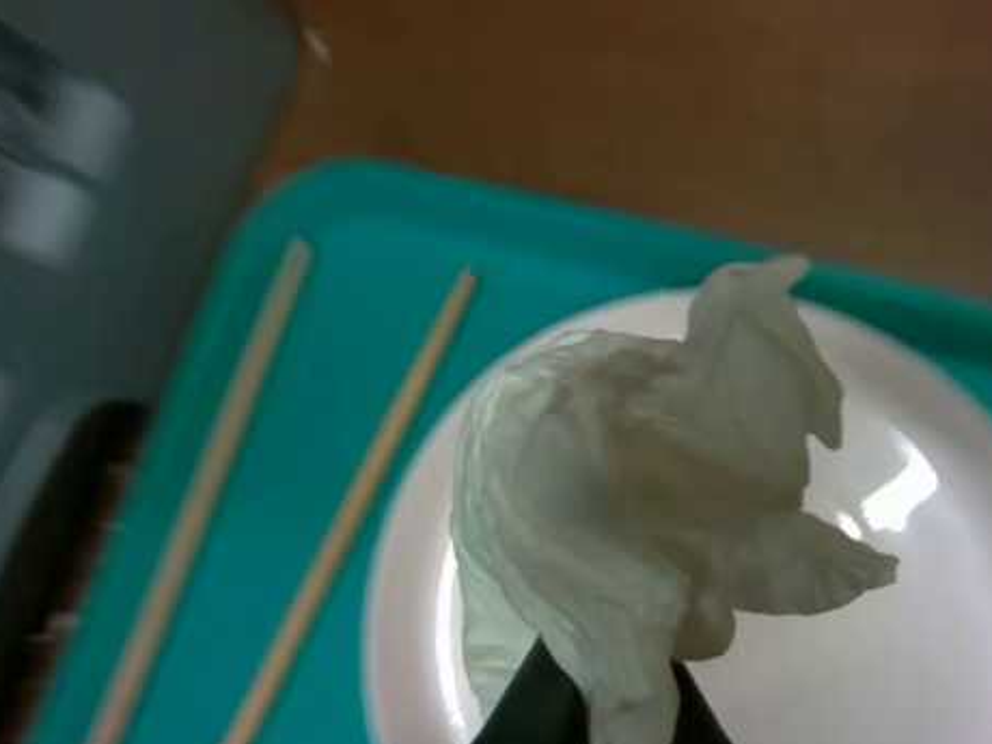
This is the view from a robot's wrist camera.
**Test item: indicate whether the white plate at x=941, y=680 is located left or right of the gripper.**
Relative to the gripper, the white plate at x=941, y=680 is on the right.

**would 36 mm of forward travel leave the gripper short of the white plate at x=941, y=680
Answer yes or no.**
Yes

